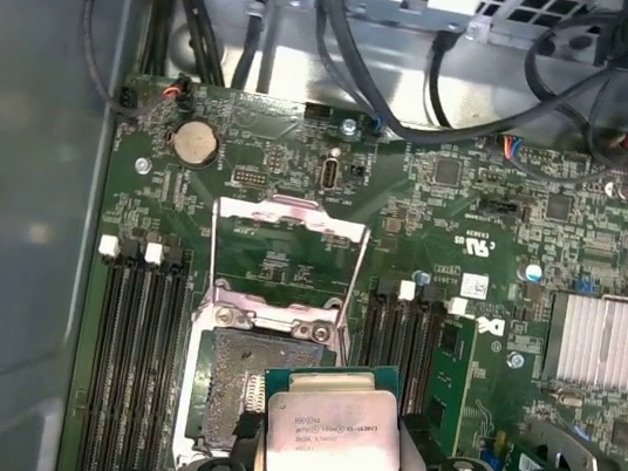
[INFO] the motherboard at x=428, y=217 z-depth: 22.9 cm
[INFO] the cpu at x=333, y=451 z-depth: 14.6 cm
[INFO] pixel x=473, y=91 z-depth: 24.7 cm
